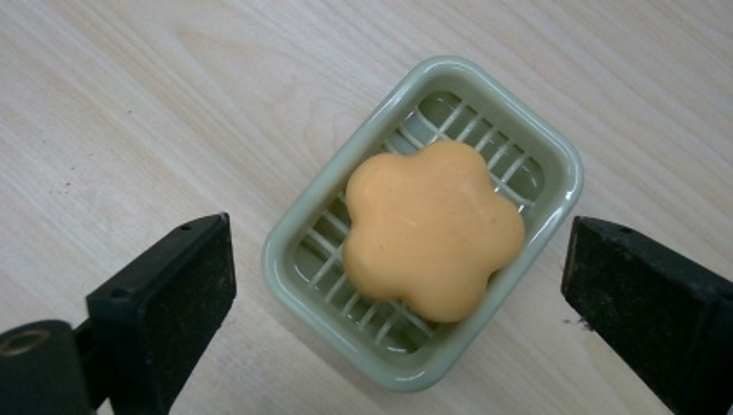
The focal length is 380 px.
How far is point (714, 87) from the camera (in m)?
0.190
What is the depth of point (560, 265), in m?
0.176
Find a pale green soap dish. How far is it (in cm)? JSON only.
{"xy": [448, 102], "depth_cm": 16.7}
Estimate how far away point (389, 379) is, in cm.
13.6
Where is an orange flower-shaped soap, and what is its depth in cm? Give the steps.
Position in the image: (436, 234)
Edge pixels: (371, 297), (479, 156)
Size in the image = sqrt((479 - 371)^2 + (297 - 156)^2) = 178 px
Actual size ≈ 6.2 cm
Depth = focal length * actual size / size in the image = 380 * 6.2 / 178 = 13.2 cm
